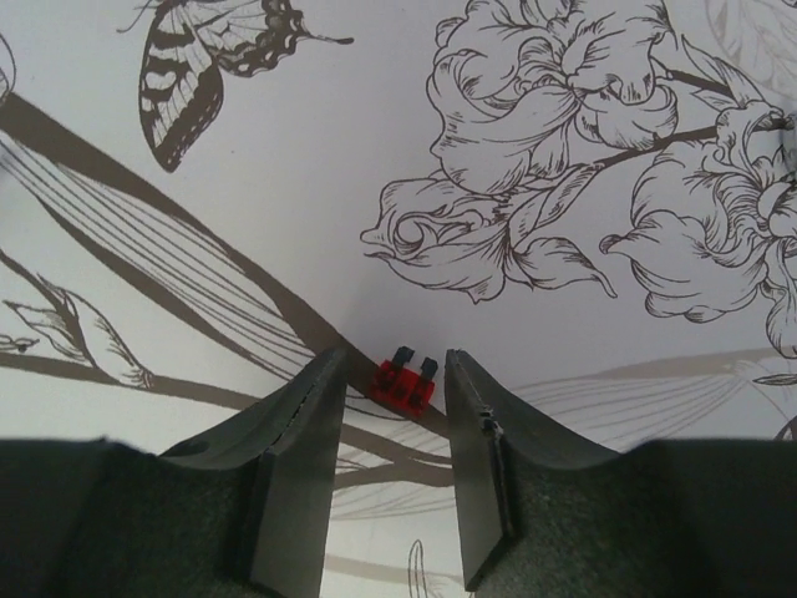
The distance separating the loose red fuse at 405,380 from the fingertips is 11mm.
